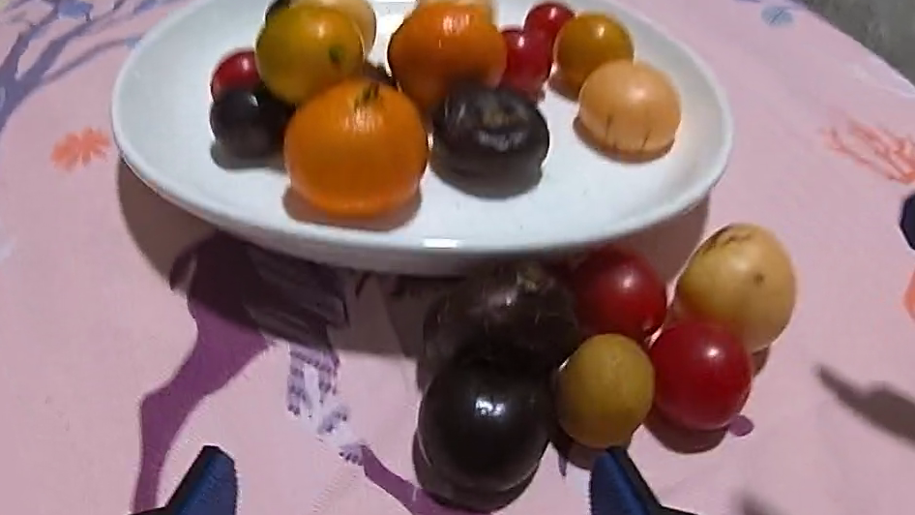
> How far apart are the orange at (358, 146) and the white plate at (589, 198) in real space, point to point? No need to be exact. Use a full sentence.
The distance separating the orange at (358, 146) and the white plate at (589, 198) is roughly 0.09 metres.
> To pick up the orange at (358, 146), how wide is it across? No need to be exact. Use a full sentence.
The real-world width of the orange at (358, 146) is close to 0.04 metres.
